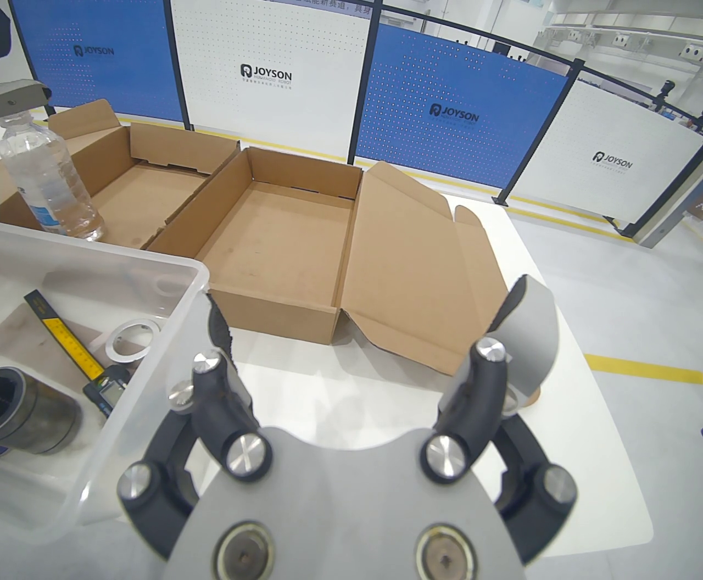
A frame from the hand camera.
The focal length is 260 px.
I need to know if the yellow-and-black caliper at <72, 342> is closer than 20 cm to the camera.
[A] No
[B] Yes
[A] No
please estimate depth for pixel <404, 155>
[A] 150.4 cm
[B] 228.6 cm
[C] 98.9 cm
[B] 228.6 cm
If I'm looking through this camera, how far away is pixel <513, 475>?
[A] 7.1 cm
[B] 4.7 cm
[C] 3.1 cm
[A] 7.1 cm
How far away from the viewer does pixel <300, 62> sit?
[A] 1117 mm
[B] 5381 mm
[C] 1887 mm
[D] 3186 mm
[C] 1887 mm
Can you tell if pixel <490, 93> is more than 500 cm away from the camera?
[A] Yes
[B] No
[B] No
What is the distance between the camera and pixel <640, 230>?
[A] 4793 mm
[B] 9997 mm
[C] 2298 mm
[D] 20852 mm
[C] 2298 mm
